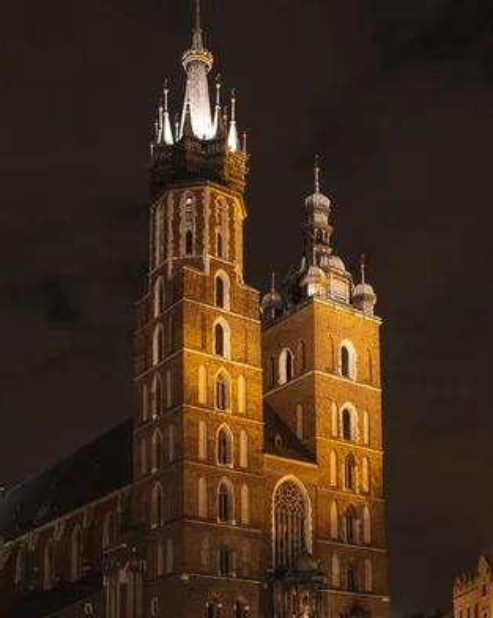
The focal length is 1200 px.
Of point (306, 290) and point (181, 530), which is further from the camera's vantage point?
point (306, 290)

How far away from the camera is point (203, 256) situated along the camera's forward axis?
195 feet

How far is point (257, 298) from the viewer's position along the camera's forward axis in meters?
60.2

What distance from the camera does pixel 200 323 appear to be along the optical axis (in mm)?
57594

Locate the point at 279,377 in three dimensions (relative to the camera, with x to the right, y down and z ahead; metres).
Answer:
(1.79, 3.70, 64.64)

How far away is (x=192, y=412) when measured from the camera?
182ft

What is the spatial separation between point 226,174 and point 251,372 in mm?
11086

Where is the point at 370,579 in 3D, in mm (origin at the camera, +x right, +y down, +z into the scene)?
(6299, 13651, 60161)

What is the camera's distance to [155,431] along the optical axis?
57.9 meters

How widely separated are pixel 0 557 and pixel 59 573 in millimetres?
9720

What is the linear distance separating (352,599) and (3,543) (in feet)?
92.8

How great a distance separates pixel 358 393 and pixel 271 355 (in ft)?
17.9

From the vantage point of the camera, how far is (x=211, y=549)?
5417 centimetres

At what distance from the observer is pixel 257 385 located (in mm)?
58389

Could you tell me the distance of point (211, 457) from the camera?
55566 mm

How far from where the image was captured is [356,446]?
203 ft

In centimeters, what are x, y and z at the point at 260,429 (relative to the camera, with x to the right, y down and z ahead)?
(69, 583, 5775)

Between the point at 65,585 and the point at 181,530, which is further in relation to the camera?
the point at 65,585

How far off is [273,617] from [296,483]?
23.2 ft

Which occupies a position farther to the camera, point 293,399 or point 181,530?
point 293,399

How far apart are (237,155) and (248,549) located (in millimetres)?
21045
